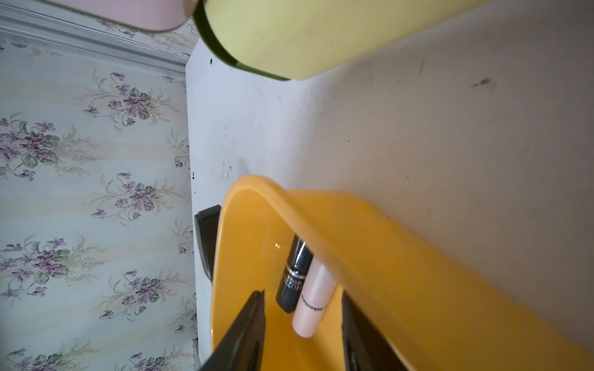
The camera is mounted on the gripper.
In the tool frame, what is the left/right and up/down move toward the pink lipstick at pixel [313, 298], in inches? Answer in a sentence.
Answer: In the gripper's own frame, pointing the fingers straight at the pink lipstick at pixel [313, 298] calls for a shift of 0.3 inches right and 1.2 inches down.
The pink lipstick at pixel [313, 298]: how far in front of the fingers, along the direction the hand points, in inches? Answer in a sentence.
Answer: Only counting the approach direction, the pink lipstick at pixel [313, 298] is forward of the fingertip plane by 1.0 inches.
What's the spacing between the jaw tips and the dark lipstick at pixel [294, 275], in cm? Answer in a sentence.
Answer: The gap between the jaw tips and the dark lipstick at pixel [294, 275] is about 4.7 centimetres.
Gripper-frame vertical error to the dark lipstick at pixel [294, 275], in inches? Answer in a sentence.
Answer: For the arm to point straight at the dark lipstick at pixel [294, 275], its up/down shift in the end effector's frame is 1.1 inches down.
